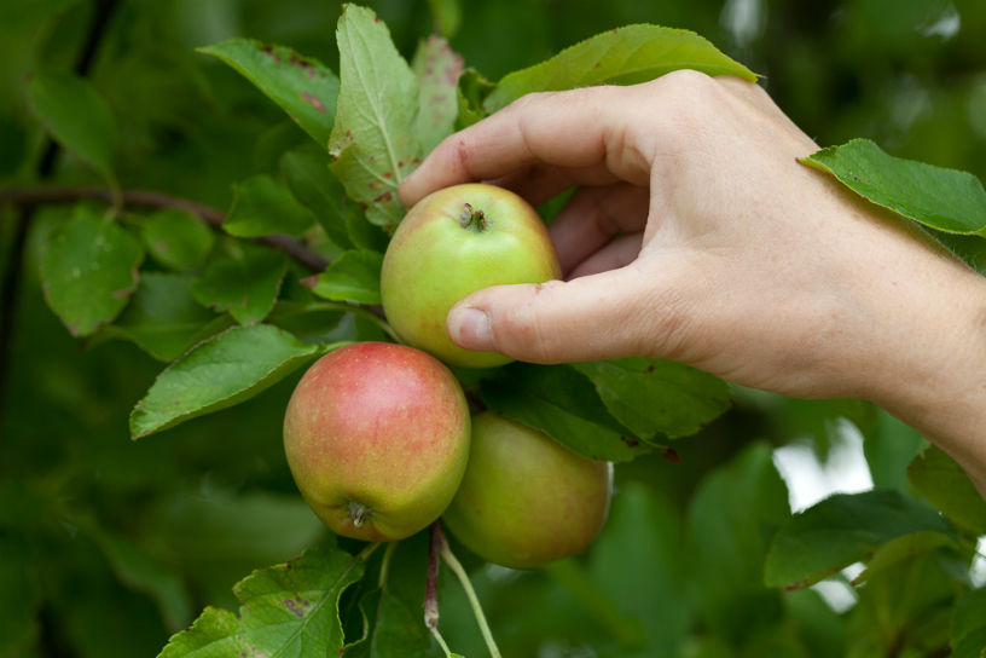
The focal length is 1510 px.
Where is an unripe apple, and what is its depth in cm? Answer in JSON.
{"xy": [376, 439], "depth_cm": 46.2}
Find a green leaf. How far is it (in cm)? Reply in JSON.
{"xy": [616, 63], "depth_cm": 50.4}
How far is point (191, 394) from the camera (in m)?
0.469
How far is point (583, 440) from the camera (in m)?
0.500
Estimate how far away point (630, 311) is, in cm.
46.4
